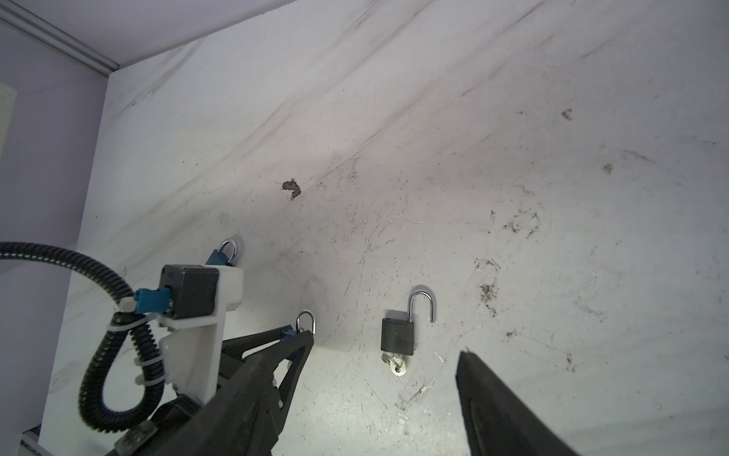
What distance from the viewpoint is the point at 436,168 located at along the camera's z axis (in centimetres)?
27.1

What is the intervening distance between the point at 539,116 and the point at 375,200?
6.93 inches

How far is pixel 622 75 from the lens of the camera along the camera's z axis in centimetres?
22.4

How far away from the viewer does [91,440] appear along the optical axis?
417mm

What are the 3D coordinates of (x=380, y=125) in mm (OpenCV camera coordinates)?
(18, -114, 301)

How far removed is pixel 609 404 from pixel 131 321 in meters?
0.339

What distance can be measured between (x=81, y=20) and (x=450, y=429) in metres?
0.856

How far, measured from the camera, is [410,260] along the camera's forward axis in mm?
270

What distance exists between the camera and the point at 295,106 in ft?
1.152

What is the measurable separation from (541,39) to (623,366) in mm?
277

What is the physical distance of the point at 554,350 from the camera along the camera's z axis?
0.219 meters

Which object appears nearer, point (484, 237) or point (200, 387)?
point (200, 387)

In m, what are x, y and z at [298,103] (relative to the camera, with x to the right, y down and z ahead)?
(-0.092, -0.162, 0.350)

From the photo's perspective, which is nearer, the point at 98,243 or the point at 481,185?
the point at 481,185

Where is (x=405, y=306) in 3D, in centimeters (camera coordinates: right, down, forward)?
(4.2, 7.4, 26.6)

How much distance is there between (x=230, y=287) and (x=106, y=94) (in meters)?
0.711

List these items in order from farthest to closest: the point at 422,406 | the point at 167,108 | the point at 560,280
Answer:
the point at 167,108 > the point at 422,406 > the point at 560,280

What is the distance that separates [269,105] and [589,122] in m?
0.375

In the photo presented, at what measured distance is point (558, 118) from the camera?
0.237 meters

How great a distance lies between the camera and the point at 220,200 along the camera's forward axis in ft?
1.247

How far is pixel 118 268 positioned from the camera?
1.481 ft

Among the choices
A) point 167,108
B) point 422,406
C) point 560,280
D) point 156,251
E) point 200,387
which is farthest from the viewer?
point 167,108

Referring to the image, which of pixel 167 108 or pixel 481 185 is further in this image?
pixel 167 108
